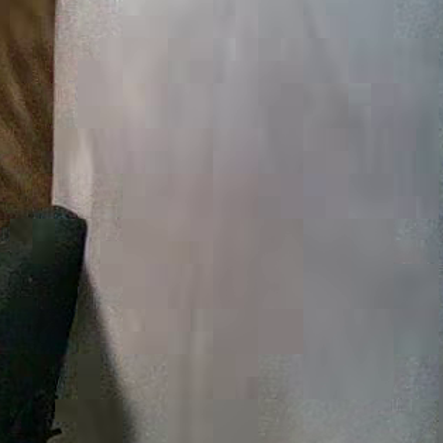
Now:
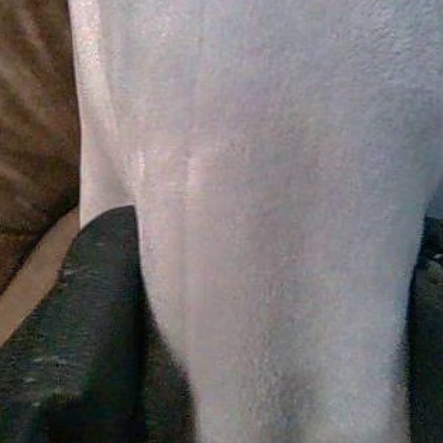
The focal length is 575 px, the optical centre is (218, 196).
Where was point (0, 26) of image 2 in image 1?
out of view
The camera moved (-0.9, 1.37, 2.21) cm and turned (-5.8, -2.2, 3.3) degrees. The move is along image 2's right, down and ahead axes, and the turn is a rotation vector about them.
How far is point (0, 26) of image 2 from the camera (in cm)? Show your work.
Match in image 1: out of view, so can't triangulate
Depth by eye ≈ 56.8 cm
